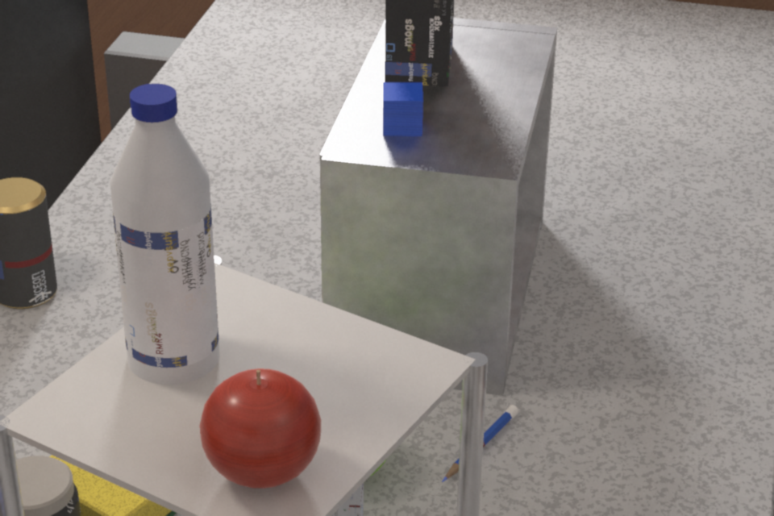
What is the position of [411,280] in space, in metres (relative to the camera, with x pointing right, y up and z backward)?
(0.023, -0.020, -1.469)

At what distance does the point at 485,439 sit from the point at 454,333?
10.6 cm

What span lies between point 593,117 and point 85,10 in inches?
37.18

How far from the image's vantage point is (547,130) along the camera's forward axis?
1.70 meters

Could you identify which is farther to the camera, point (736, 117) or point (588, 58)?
point (588, 58)

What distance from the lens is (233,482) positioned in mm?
1034

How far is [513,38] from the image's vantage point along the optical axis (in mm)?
1633

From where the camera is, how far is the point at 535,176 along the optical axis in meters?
1.74

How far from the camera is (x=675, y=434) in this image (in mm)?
1475

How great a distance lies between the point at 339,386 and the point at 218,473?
12.1cm

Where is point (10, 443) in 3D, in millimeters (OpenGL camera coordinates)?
(-257, -127, -1086)

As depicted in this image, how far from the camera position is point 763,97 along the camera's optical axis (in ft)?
6.71

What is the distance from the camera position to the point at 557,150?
1922 millimetres

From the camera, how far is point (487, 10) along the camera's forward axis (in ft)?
7.41

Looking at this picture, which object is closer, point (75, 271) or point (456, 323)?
point (456, 323)

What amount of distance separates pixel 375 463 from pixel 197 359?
6.10 inches

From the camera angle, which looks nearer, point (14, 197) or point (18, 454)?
point (18, 454)
